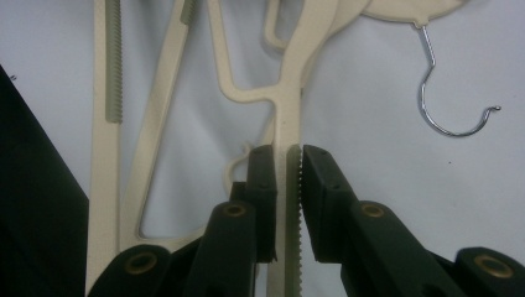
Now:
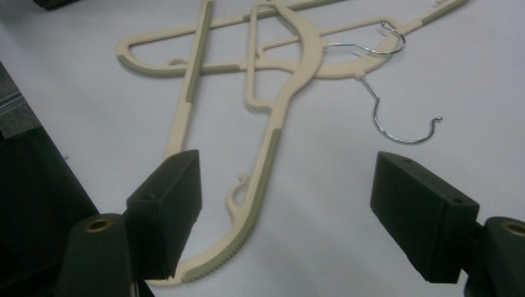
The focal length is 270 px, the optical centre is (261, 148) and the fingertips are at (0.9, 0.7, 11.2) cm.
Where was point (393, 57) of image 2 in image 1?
[472, 1]
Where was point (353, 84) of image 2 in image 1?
[409, 34]
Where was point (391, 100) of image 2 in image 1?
[449, 70]
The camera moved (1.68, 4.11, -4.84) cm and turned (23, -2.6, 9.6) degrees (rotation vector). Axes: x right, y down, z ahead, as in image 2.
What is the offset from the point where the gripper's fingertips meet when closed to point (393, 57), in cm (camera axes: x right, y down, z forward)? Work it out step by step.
Match in image 1: (472, 1)
Lens distortion: small
Without the rotation = (472, 1) rotated by (-23, 2.6, -9.6) degrees = (444, 90)
Disparity in x = 444 − 393 = 51 px
Pixels from centre = 444 − 261 = 183 px
Depth = (focal length × move right − pixels from centre × move ahead) / disparity = (270 × 1.68 − 183 × (-4.84)) / 51 = (453.6 − (-885.72)) / 51 = 1339.32 / 51 = 26.3 cm
Right of the camera = (x − centre x) × depth / focal length = (393 − 261) × 26.3 / 270 = 12.9 cm
Down from the camera = (y − centre y) × depth / focal length = (57 − 148) × 26.3 / 270 = -8.9 cm
From the fingertips = (right, down, depth) − fingertips = (12.9, -8.9, 26.3) − (0.9, 0.7, 11.2) = (12.0, -9.6, 15.1) cm
Is that point where the fingertips would close? no
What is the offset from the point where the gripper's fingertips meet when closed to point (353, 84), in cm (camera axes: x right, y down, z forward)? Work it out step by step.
Match in image 1: (409, 34)
Lens distortion: small
Without the rotation = (409, 34) rotated by (-23, 2.6, -9.6) degrees = (399, 125)
Disparity in x = 399 − 353 = 46 px
Pixels from centre = 399 − 261 = 138 px
Depth = (focal length × move right − pixels from centre × move ahead) / disparity = (270 × 1.68 − 138 × (-4.84)) / 46 = (453.6 − (-667.92)) / 46 = 1121.52 / 46 = 24.4 cm
Right of the camera = (x − centre x) × depth / focal length = (353 − 261) × 24.4 / 270 = 8.3 cm
Down from the camera = (y − centre y) × depth / focal length = (84 − 148) × 24.4 / 270 = -5.8 cm
From the fingertips = (right, down, depth) − fingertips = (8.3, -5.8, 24.4) − (0.9, 0.7, 11.2) = (7.4, -6.5, 13.2) cm
Is that point where the fingertips would close? no
